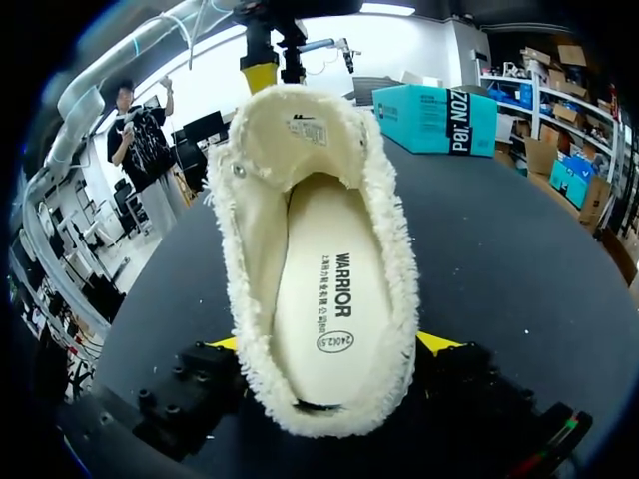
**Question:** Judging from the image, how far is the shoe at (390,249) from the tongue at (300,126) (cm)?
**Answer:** ~8.8 cm

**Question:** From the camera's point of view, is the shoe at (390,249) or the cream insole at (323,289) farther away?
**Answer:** the cream insole

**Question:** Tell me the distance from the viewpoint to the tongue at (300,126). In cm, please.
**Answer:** ~10.4 cm

